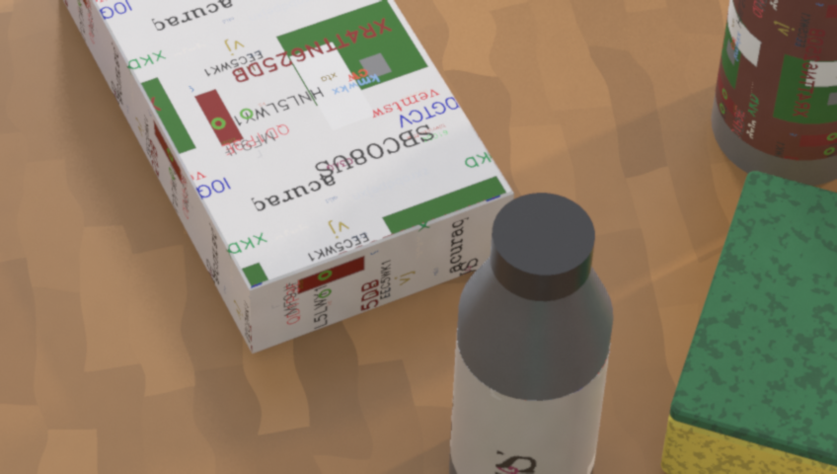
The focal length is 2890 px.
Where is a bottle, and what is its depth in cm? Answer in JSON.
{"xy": [532, 346], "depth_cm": 85.0}
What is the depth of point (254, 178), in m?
0.964
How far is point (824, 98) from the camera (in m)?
0.976
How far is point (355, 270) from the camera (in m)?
0.956
